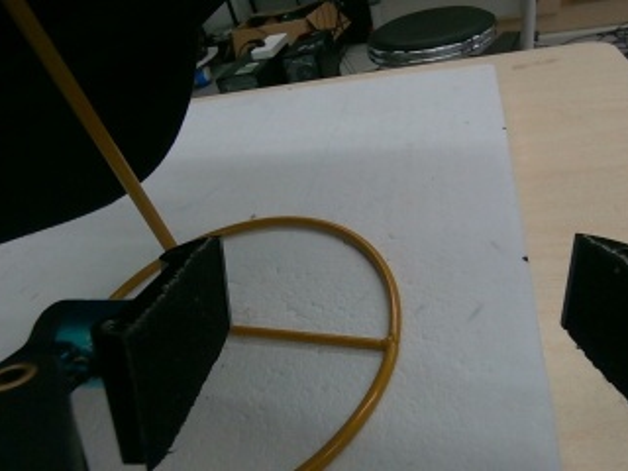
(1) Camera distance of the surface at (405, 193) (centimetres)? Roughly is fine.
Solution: The distance from the camera to the surface at (405, 193) is 25 centimetres.
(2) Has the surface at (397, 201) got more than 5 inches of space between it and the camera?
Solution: Yep
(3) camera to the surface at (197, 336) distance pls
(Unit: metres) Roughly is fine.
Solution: Along the camera's viewing axis, the surface at (197, 336) is 0.09 metres out.
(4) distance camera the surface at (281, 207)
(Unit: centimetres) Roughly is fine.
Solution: The camera is separated from the surface at (281, 207) by 27 centimetres.
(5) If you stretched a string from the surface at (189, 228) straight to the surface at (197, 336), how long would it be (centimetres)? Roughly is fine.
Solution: Between the surface at (189, 228) and the surface at (197, 336), the distance is 20 centimetres.
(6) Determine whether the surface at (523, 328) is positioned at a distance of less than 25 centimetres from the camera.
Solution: Yep
